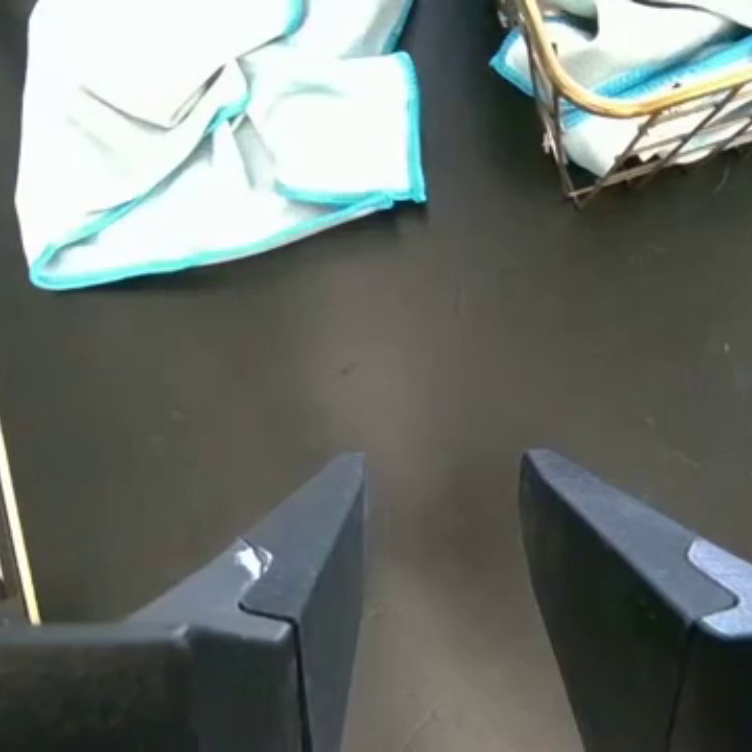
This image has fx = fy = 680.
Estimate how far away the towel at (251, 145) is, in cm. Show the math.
Actual size ≈ 19.2 cm
Edges: (21, 145), (418, 145)
Apparent size = 418 - 21 = 397 px
Distance from the camera = focal length * actual size / apparent size = 680 * 19.2 / 397 = 32.9 cm
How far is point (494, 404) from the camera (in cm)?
29.9
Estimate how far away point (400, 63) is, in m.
0.31
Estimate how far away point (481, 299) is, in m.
0.31
